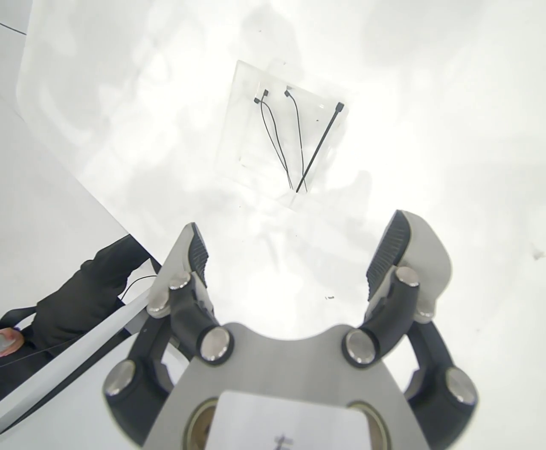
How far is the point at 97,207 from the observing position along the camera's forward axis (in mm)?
1246

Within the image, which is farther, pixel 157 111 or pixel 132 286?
pixel 132 286

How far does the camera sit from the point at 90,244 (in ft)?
4.55

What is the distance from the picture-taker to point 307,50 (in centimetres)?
16.5

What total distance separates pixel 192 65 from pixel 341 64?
14.7 cm

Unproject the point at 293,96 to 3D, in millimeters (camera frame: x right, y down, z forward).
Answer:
(4, -109, 180)

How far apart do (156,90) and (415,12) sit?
0.25m

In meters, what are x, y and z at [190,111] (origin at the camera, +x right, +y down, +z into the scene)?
(-0.110, -0.110, 0.209)

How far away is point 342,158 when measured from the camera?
188 mm

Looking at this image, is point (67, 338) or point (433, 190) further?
point (67, 338)

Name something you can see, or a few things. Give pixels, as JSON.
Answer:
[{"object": "clear sheet", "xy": [239, 141]}, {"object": "thicker black zip tie", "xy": [320, 142]}]

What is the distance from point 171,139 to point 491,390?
501mm

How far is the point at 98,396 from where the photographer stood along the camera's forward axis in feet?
0.81

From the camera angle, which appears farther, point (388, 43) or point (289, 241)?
point (289, 241)

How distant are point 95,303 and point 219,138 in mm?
862

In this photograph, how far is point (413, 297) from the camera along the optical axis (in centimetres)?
6.9

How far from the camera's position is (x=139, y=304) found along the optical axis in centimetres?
41.3

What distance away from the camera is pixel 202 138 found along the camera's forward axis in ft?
0.71
